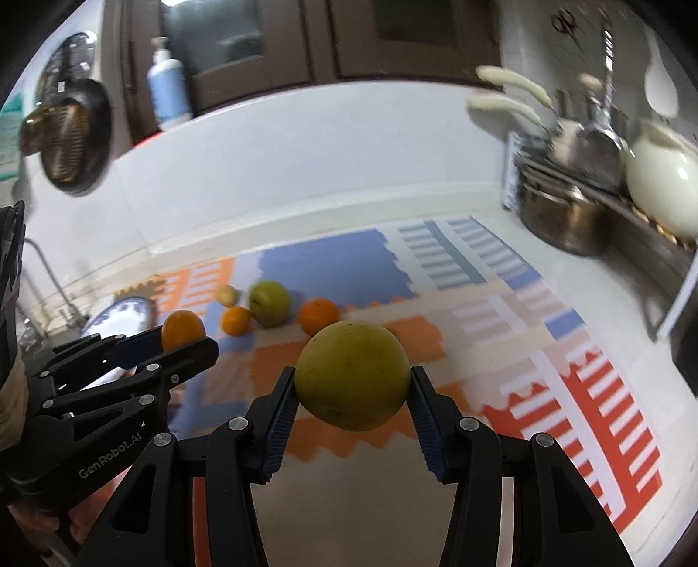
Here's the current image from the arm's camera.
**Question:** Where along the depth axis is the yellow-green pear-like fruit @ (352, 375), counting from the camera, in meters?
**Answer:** 0.096 m

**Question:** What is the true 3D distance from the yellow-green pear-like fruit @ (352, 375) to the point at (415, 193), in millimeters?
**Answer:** 413 mm

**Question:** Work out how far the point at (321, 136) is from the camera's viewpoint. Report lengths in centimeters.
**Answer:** 35.5 cm

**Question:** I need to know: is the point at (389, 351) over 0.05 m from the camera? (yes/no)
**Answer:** yes

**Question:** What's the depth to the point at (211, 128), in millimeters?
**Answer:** 305 mm

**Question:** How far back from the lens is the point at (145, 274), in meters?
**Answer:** 0.409 m

